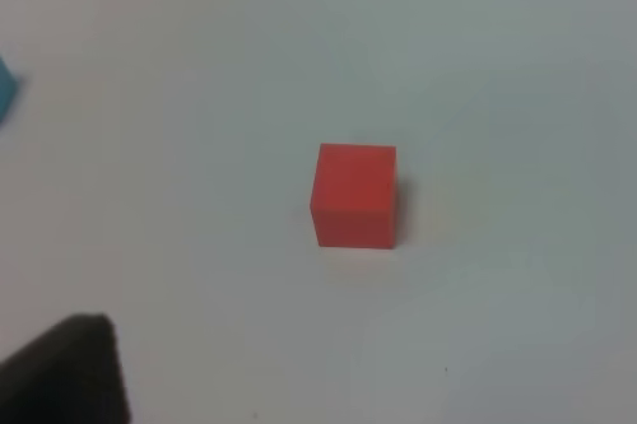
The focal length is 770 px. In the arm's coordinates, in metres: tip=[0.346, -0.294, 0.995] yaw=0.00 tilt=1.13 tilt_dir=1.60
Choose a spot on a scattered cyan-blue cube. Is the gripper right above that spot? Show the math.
Scattered cyan-blue cube: pixel (4, 84)
Spot straight below the gripper: below the image
Error right in the image ≈ -0.245 m
Error up in the image ≈ 0.283 m
Image right, in the arm's axes = (cos(yaw), sin(yaw)) = (cos(0.00), sin(0.00)) = (1.000, 0.000)
Image up, in the arm's axes = (-sin(yaw), cos(yaw)) = (0.000, 1.000)
Move = error right × image right + error up × image up = -0.245 × (1.000, 0.000) + 0.283 × (0.000, 1.000) = (-0.245, 0.283) m
New position = tip + move = (0.346, -0.294) + (-0.245, 0.283) = (0.101, -0.011) m
Distance to move = √((-0.245)² + 0.283²) = 0.374 m
Lined up (within 0.02 m)? 0.374 ≥ 0.02, so no
